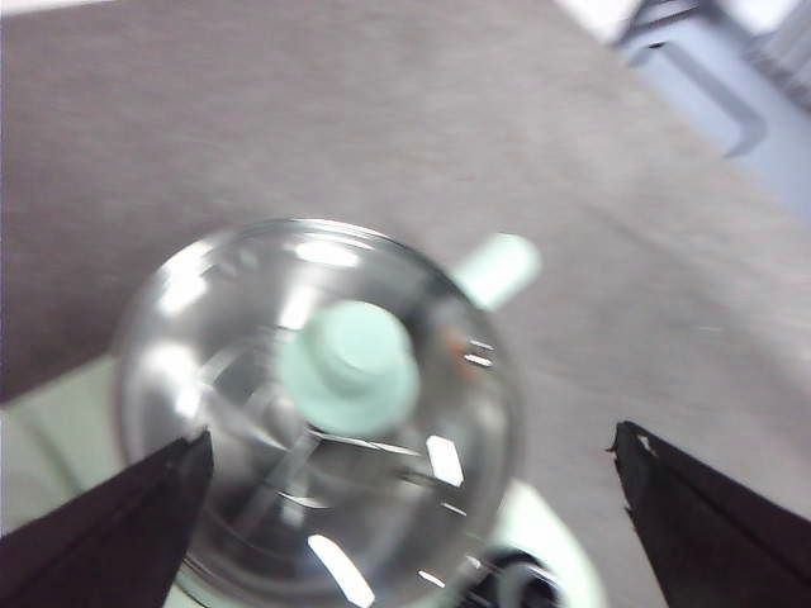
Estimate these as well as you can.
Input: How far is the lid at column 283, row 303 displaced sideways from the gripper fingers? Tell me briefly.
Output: Roughly 0.057 metres left for the lid at column 283, row 303.
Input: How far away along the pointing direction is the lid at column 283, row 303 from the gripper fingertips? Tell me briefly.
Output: 0.124 metres or so.
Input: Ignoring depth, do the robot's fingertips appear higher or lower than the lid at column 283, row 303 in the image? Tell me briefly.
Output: In the image, the robot's fingertips appear lower than the lid at column 283, row 303.
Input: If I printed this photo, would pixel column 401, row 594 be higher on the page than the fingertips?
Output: No.
